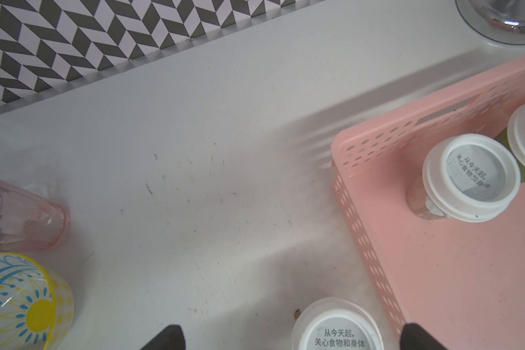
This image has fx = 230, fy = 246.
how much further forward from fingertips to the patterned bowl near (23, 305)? 0.109 m
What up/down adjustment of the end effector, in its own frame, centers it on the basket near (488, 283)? 0.096 m down
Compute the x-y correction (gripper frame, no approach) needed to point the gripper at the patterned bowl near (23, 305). 0.276 m left; 0.122 m down
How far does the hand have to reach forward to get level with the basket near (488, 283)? 0.114 m
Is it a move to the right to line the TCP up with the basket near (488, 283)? yes
